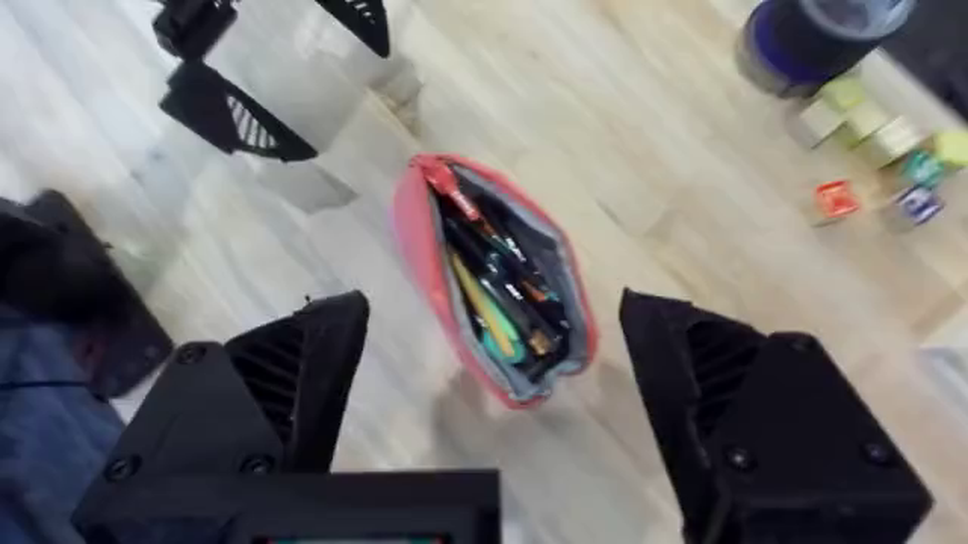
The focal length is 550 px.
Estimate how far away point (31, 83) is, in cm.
54.9
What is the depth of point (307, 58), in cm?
54.8
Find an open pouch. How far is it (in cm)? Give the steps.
Location: (499, 287)
Endpoints: (427, 153), (560, 376)
Span in the image = sqrt((560 - 427)**2 + (376 - 153)**2) = 260 px
True span ~ 20.8 cm
Distance from the camera = focal length * true span / span in the image = 550 * 20.8 / 260 = 44.0 cm
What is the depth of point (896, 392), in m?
0.471
